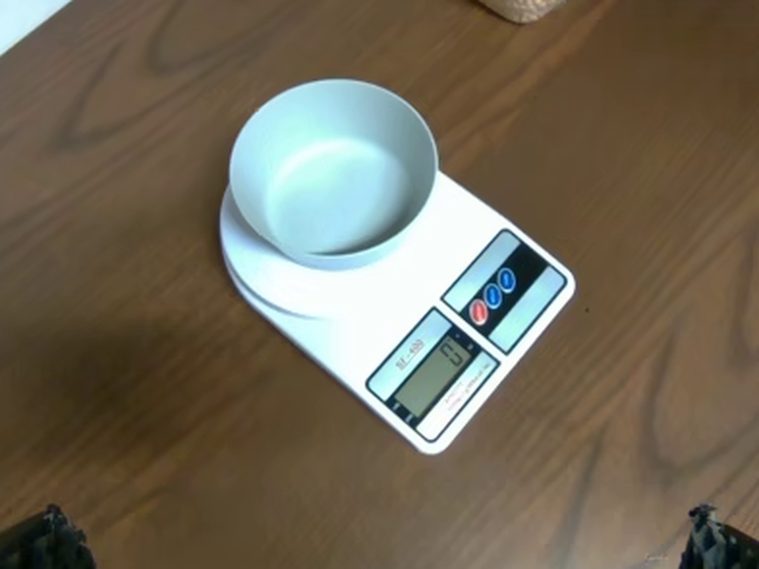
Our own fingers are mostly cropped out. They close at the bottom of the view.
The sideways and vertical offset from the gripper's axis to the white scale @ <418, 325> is 1.9 cm to the right and 9.5 cm down.
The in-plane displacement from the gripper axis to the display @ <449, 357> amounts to 3.8 cm to the right and 11.2 cm down.
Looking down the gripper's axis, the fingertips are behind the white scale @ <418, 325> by 28.6 cm.
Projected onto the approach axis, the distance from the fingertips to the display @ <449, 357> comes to 27.4 cm.
